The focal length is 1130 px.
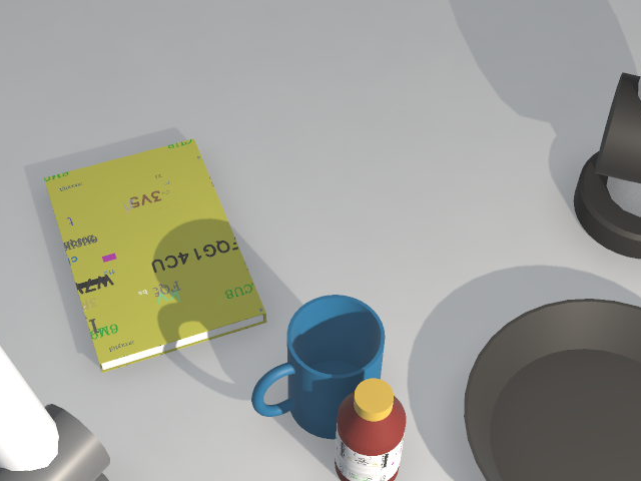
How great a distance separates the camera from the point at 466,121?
3.880 ft

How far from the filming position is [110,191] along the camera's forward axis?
1098 mm

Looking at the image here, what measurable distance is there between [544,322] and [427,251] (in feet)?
0.47

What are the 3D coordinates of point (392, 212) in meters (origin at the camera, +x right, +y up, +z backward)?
(0.071, 0.027, -1.108)

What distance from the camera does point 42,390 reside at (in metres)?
0.98

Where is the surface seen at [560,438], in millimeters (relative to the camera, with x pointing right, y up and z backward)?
(205, -169, -959)

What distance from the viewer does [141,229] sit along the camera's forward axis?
1.07 metres

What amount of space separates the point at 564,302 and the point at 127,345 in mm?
387

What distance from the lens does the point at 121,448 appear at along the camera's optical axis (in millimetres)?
952

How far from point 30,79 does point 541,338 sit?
1.992 ft

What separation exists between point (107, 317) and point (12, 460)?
243mm

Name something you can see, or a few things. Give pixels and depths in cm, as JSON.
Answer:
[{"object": "bottle", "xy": [370, 433], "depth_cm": 86.1}, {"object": "book", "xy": [152, 255], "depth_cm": 105.4}, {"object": "mug", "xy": [330, 350], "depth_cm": 98.8}]

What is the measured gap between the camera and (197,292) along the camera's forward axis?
1029mm

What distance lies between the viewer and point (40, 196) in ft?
3.65

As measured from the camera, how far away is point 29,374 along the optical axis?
994 mm
